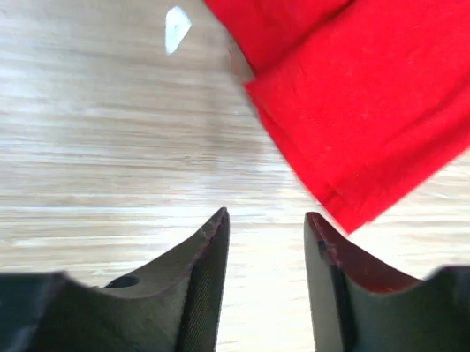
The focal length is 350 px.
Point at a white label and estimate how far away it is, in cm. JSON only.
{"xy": [178, 23], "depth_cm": 13.5}
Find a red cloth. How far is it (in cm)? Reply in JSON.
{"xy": [388, 63], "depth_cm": 16.8}
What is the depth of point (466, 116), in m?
0.196
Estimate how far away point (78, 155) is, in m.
0.150
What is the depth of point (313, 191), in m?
0.194
